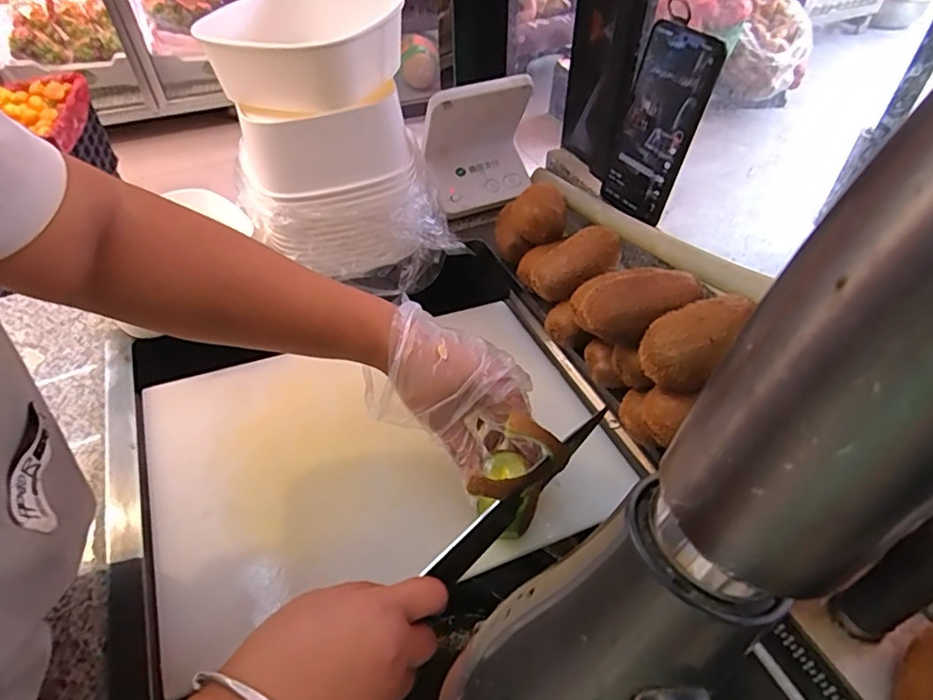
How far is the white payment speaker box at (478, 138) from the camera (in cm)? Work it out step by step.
Edge pixels: (478, 83), (478, 214)
Actual size across the line of sight ≈ 14.2 cm
Size in the image = 214 − 83 = 131 px
Focal length ≈ 560 px
Distance = focal length × actual size ÷ size in the image = 560 × 14.2 ÷ 131 = 60.7 cm
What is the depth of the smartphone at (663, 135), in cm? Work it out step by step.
Edge pixels: (695, 29), (621, 211)
Actual size across the line of sight ≈ 17.7 cm
Size in the image = √((695 − 621)² + (211 − 29)²) = 196 px
Distance = focal length × actual size ÷ size in the image = 560 × 17.7 ÷ 196 = 50.6 cm
